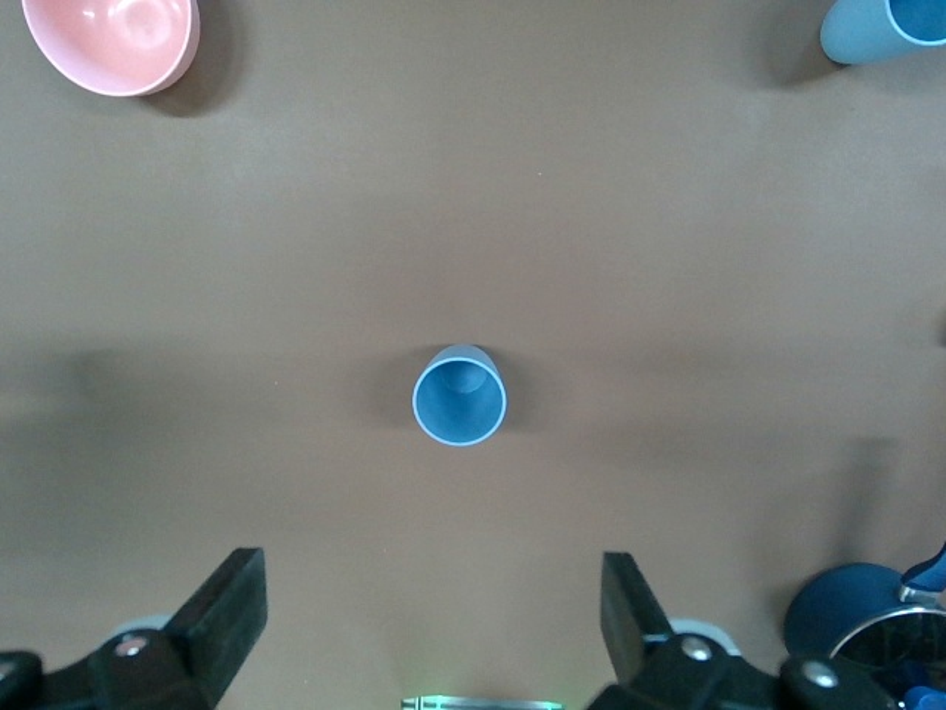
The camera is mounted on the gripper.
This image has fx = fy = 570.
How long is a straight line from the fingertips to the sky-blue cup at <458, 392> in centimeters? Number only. 42.0
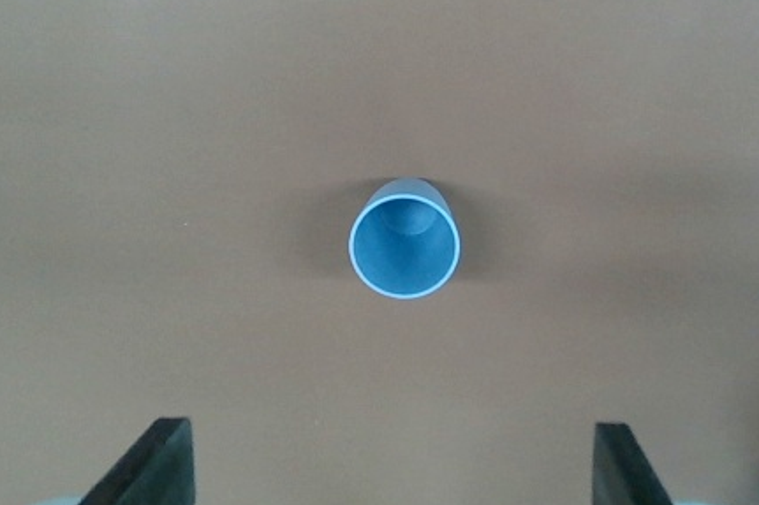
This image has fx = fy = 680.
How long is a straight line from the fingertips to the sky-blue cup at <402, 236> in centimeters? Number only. 42.2
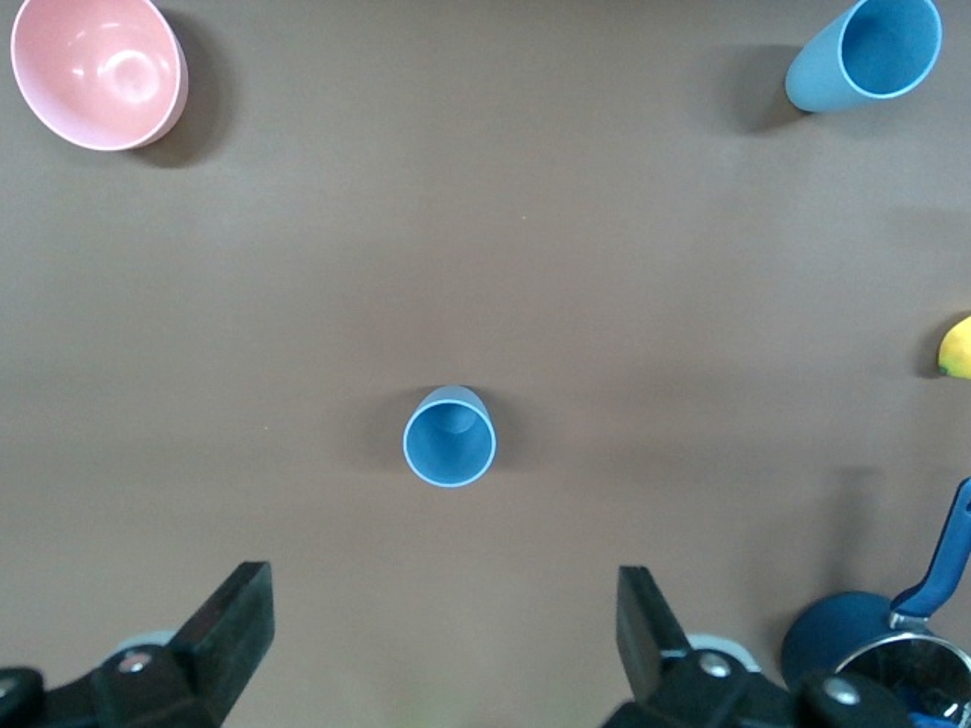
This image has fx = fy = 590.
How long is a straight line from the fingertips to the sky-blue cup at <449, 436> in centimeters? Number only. 43.3
